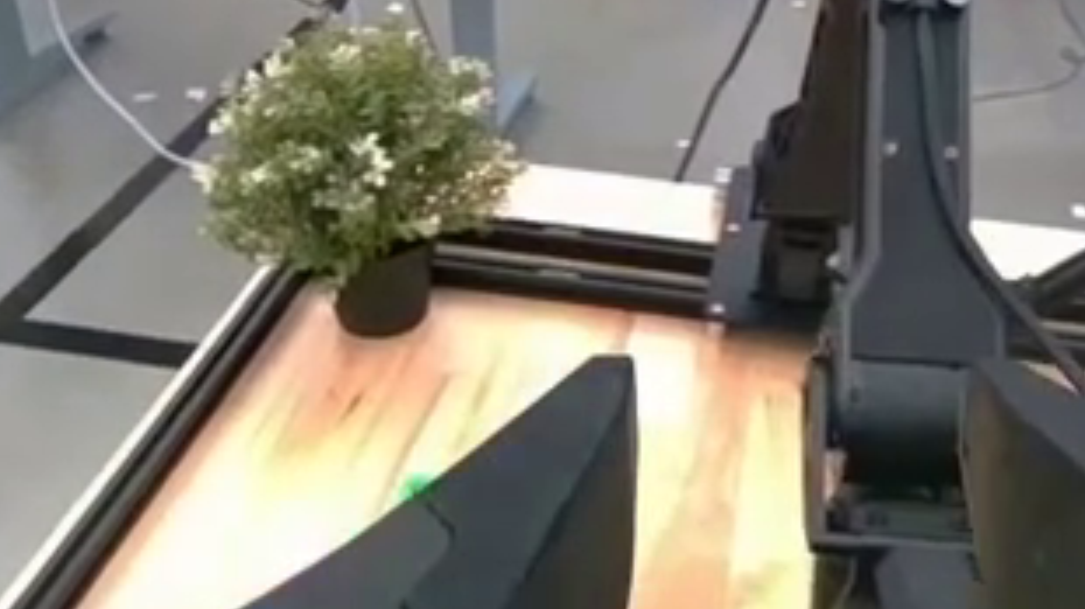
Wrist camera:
[request] Width across the plant, please. No need to be exact.
[reply] approximately 19 cm
